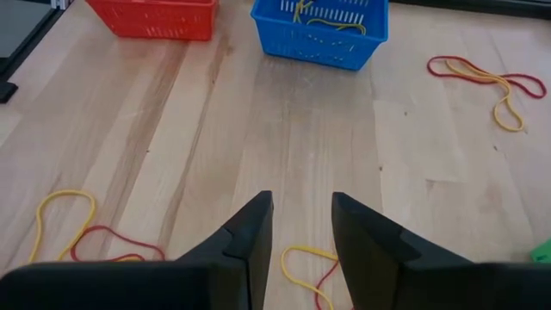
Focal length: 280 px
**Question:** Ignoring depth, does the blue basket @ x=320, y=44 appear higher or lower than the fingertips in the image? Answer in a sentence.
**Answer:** In the image, the blue basket @ x=320, y=44 appears higher than the fingertips.

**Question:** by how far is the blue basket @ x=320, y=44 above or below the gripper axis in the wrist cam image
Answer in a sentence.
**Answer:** The TCP, moving up or down in the tool frame to center on the blue basket @ x=320, y=44, needs to go 2.5 inches up.

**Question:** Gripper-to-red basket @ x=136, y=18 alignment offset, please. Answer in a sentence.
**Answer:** Centering the claw on the red basket @ x=136, y=18 means moving it 7.0 inches left and 3.7 inches up.

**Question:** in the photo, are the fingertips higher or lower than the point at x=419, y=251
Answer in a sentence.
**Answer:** The fingertips are higher in the photo.

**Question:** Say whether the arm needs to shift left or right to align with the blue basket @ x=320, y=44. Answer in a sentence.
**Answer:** To bring the tool in line with the blue basket @ x=320, y=44, nudge it right.

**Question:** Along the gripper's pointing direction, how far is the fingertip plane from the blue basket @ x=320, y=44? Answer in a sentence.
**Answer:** In the pointing direction, the distance still to close between the jaws and the blue basket @ x=320, y=44 is 9.8 inches.

